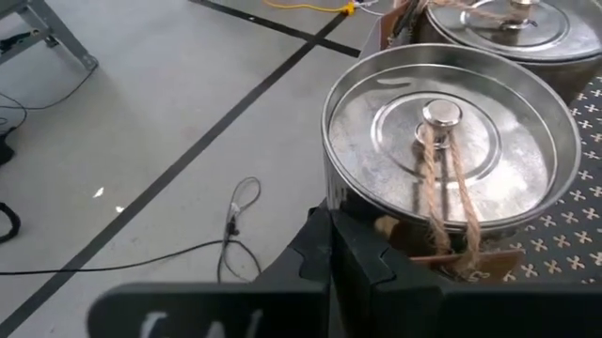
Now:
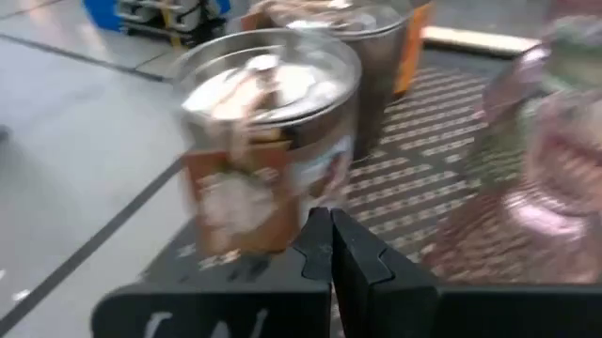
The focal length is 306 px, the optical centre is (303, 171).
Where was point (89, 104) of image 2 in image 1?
[162, 34]
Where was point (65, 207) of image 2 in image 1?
[146, 136]
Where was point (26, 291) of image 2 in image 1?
[124, 206]
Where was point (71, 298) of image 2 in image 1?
[156, 216]
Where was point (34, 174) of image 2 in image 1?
[119, 102]
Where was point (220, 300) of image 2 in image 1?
on the gripper
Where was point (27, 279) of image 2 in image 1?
[122, 196]
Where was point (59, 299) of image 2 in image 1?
[147, 216]
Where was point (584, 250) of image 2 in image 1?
out of view
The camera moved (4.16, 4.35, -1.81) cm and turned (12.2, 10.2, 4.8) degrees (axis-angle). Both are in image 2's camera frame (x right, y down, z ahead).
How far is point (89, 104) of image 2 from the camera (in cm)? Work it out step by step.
Match in image 1: (162, 34)
Lens distortion: small
Corrected for the turn = (162, 34) rotated by (-12.2, -10.2, -4.8) degrees = (93, 111)
Parallax in y = 111 − 104 = 7 px, too small to triangulate
Estimated depth ≈ 207.0 cm
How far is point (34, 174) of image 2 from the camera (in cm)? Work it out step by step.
Match in image 1: (119, 102)
Lens distortion: small
Corrected for the turn = (119, 102) rotated by (-12.2, -10.2, -4.8) degrees = (37, 183)
Parallax in y = 183 − 174 = 9 px, too small to triangulate
Estimated depth ≈ 161.2 cm
